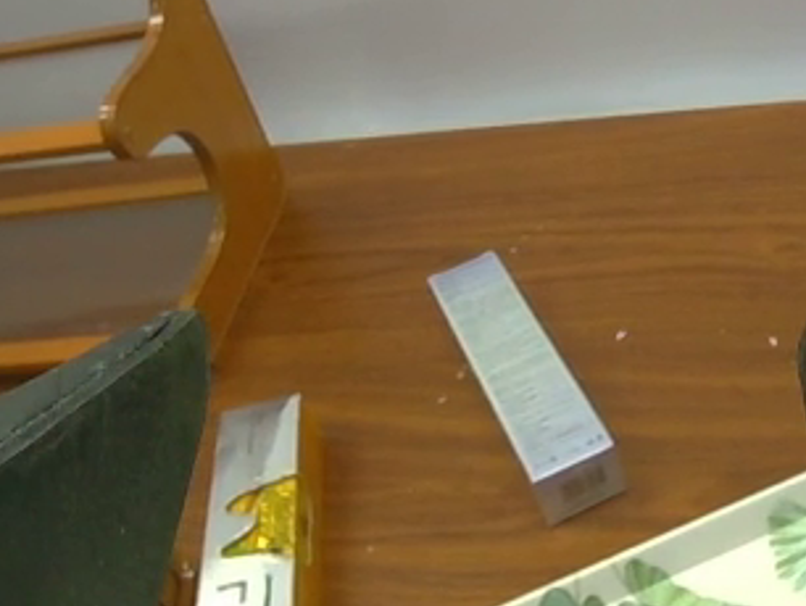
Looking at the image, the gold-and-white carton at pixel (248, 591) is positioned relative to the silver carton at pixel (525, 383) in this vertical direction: down.
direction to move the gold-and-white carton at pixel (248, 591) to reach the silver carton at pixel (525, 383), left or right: right
